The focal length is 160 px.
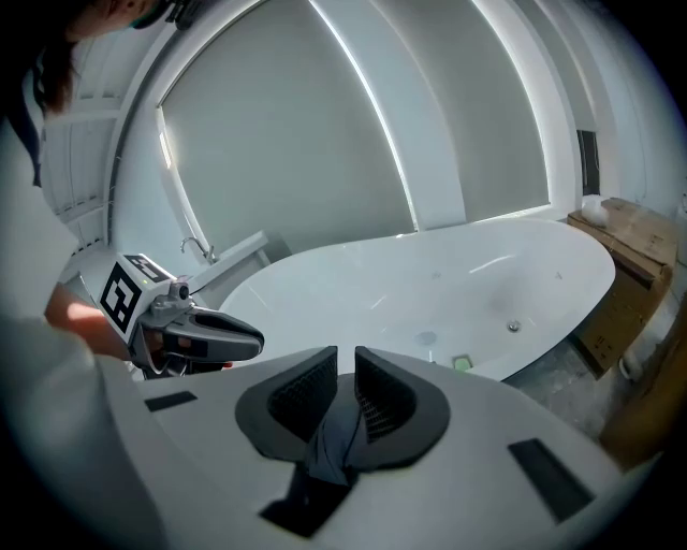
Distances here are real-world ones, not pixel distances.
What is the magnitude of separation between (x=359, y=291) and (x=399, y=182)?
1.961 feet

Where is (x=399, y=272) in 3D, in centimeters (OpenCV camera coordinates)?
(25.0, 0.9, 73.2)

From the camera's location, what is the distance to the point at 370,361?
0.081 m

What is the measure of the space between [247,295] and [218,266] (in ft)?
0.625

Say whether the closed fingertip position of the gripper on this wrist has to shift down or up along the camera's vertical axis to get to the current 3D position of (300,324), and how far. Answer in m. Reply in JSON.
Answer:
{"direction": "down", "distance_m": 0.168}

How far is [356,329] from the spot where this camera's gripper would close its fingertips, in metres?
0.692

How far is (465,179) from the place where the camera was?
656mm

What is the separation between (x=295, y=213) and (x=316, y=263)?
1.252 feet

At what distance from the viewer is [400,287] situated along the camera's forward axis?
0.754m

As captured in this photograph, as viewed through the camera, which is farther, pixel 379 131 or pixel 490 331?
pixel 379 131

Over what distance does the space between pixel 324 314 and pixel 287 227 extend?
1.922 ft

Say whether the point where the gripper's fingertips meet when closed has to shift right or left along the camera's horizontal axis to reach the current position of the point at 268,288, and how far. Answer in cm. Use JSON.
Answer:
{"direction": "left", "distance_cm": 29.1}

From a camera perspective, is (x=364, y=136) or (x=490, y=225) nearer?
(x=490, y=225)

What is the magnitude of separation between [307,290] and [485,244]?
0.825 meters

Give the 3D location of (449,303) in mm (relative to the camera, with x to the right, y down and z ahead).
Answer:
(491, 158, 689)

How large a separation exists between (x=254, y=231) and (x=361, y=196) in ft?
2.389

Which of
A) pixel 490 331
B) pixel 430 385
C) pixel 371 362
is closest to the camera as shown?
pixel 430 385

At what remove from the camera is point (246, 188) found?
857 millimetres

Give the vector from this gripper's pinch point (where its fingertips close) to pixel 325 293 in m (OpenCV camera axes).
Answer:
(-0.087, 0.055, 0.632)

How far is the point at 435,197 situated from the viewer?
614 mm

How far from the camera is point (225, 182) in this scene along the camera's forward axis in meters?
0.847

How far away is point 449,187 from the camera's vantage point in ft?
1.896

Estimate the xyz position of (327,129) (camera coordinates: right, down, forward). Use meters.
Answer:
(-0.093, -0.718, 0.670)

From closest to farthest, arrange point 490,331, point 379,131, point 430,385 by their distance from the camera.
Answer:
1. point 430,385
2. point 490,331
3. point 379,131

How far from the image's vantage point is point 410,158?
57.2cm

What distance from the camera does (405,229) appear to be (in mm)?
864

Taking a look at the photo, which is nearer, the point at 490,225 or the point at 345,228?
the point at 490,225
